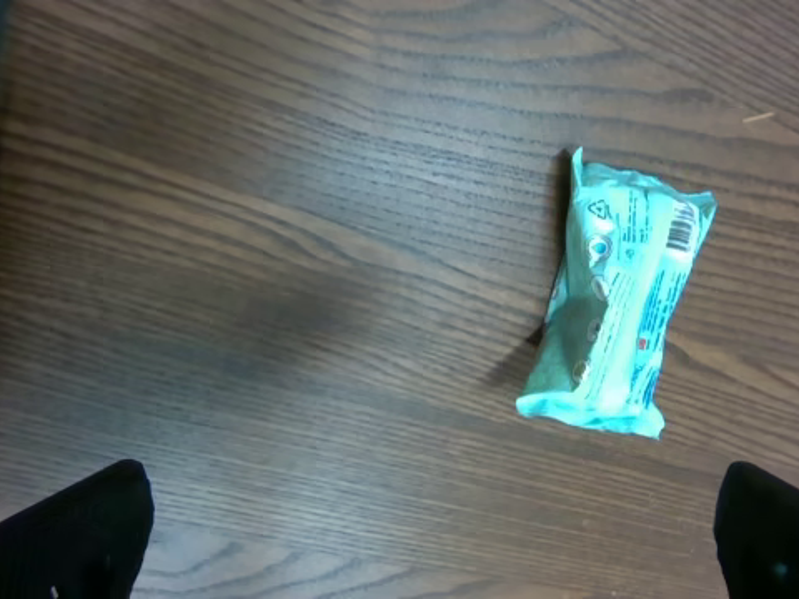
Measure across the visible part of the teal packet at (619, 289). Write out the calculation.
Physical span ≈ 12.3 cm
Edge pixels: (587, 428), (646, 175)
Span in the image = √((646 − 587)² + (428 − 175)²) = 260 px
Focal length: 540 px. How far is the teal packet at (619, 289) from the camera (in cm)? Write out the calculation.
Distance = focal length × physical span / span in the image = 540 × 12.3 / 260 = 25.5 cm
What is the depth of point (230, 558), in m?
0.262
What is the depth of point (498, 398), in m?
0.276
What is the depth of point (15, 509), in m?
0.234
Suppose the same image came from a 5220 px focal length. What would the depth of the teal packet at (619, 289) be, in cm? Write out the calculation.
Distance = focal length × physical span / span in the image = 5220 × 12.3 / 260 = 246.9 cm
